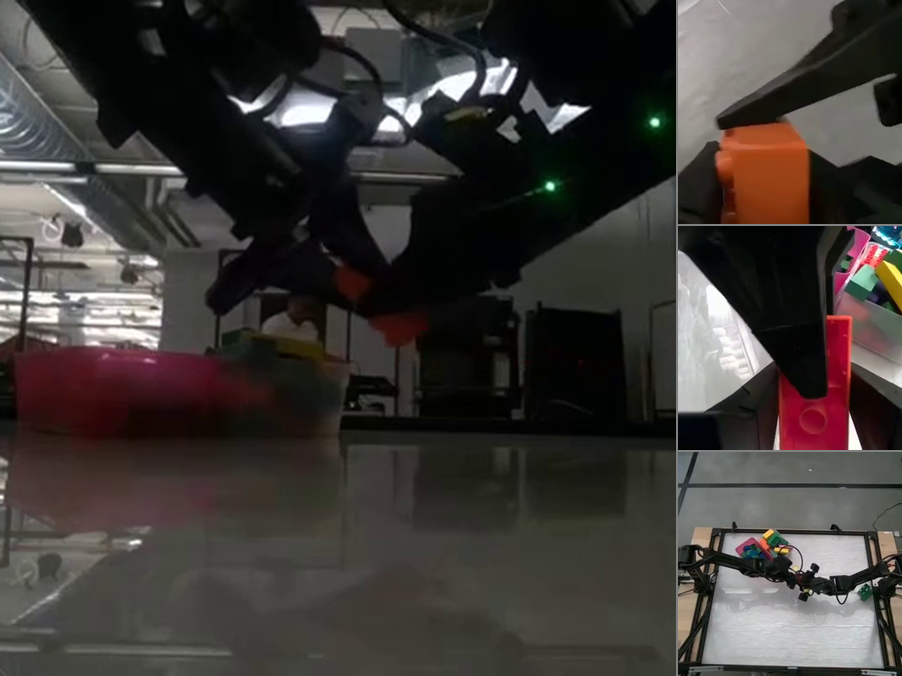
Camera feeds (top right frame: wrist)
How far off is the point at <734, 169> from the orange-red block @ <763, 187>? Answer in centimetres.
0.9 cm
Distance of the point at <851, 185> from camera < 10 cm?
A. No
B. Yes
B.
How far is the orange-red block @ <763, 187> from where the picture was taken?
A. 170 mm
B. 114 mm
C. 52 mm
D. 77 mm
D.
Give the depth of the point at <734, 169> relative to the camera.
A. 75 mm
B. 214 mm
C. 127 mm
A.
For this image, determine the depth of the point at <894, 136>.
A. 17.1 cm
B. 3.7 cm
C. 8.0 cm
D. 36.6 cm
D.
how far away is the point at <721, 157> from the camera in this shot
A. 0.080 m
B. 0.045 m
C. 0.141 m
A.
